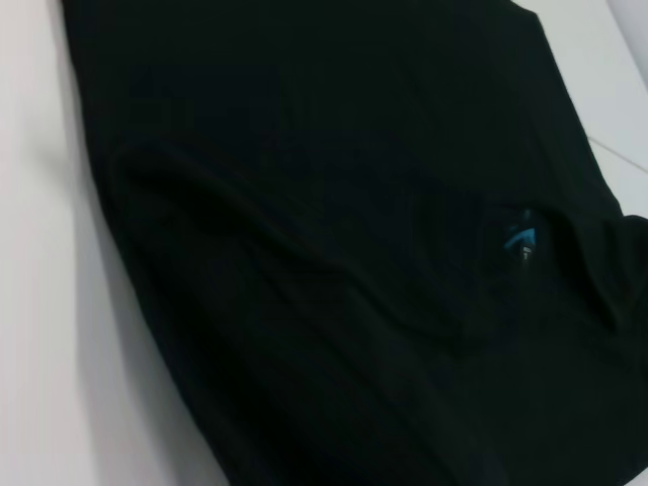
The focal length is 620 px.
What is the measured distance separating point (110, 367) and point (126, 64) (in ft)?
0.376

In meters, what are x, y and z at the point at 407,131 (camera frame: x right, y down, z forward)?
(0.051, -0.065, 0.350)

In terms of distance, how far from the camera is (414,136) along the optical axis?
353 millimetres

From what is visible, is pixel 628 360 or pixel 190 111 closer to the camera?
pixel 190 111

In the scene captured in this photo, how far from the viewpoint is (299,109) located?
0.291 metres

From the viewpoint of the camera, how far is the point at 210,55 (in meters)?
0.264

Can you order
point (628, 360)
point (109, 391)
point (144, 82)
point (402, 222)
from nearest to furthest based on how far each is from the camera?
point (109, 391) → point (144, 82) → point (402, 222) → point (628, 360)

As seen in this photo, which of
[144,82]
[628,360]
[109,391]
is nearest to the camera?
[109,391]

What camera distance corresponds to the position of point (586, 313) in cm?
40.6

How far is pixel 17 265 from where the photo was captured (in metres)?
0.173

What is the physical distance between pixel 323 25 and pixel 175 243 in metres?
0.181

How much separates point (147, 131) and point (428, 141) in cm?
18.8

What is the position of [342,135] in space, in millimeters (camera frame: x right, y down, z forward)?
(13, -55, 305)

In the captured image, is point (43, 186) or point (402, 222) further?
point (402, 222)

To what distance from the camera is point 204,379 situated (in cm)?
20.1

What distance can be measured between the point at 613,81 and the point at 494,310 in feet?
1.706

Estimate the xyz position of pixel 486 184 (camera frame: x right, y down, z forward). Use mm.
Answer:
(106, -38, 385)

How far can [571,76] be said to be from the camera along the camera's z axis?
61.4cm

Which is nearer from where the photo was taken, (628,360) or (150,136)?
(150,136)

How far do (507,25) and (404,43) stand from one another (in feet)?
0.635

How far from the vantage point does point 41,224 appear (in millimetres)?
182

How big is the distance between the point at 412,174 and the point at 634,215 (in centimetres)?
28.9

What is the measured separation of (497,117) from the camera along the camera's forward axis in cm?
44.3
